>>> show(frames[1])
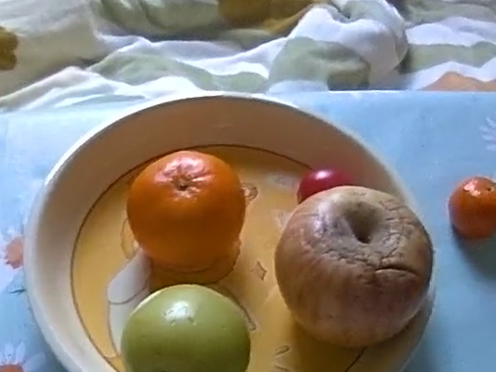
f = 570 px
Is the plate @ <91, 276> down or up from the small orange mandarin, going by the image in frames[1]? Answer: Down.
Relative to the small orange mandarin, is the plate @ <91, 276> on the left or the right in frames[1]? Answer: Left.
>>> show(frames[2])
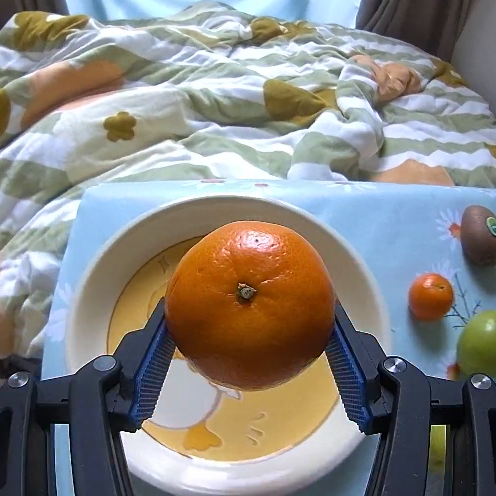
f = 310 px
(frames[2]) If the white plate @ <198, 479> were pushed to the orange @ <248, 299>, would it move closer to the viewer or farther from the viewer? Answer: Closer.
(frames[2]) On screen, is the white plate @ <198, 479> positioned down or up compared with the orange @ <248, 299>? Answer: Down.
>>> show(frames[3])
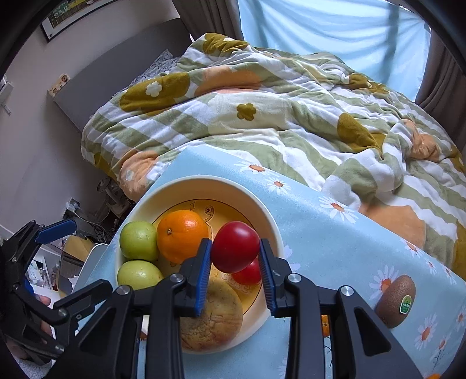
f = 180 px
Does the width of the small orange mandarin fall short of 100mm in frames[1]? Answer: Yes.
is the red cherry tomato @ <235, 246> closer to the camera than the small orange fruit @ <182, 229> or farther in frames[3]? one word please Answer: Closer.
